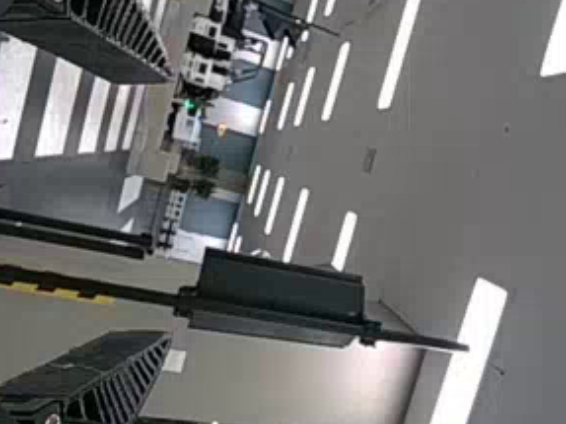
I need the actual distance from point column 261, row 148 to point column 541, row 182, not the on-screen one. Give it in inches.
About 391 in apart.
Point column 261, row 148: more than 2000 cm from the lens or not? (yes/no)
No.
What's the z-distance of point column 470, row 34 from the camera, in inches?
Close to 120 in.
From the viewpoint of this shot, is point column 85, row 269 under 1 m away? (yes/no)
No.
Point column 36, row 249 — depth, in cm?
Close to 250 cm.
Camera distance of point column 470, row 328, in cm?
It's 233 cm away.
